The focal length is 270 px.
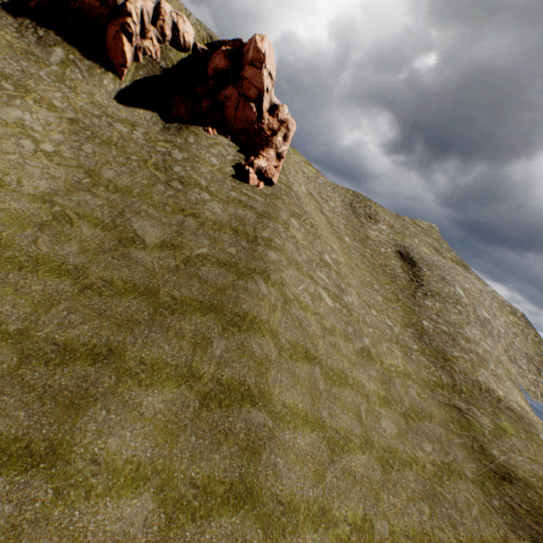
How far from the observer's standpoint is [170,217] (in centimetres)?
1590

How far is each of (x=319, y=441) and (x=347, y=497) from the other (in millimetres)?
2079

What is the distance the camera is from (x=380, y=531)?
1041 cm

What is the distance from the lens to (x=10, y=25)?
58.8ft

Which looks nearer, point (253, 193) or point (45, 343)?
point (45, 343)

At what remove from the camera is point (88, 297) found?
11.1 m

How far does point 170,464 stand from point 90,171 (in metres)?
15.4

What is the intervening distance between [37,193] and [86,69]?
41.9 ft

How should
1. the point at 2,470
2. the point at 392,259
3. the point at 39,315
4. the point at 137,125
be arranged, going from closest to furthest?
the point at 2,470
the point at 39,315
the point at 137,125
the point at 392,259

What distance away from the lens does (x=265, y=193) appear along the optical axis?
21.9 m

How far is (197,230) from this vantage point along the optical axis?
16000 millimetres

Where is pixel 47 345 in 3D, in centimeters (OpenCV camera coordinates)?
(-777, 258, 944)

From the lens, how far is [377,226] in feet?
139

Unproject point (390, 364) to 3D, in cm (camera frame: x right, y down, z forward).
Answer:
(838, 653, 1908)

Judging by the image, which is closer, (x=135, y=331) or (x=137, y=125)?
(x=135, y=331)

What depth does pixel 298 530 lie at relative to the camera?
8953mm

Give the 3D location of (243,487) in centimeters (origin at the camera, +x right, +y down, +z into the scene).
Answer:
(-91, 716, 901)

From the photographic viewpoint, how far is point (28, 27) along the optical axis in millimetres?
18391

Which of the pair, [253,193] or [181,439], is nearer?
[181,439]

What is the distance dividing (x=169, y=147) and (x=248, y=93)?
8.72 m

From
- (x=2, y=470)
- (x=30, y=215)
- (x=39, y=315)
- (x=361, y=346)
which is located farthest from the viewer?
(x=361, y=346)

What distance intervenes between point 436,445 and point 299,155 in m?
43.0

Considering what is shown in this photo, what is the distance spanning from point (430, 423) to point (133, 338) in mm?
17321
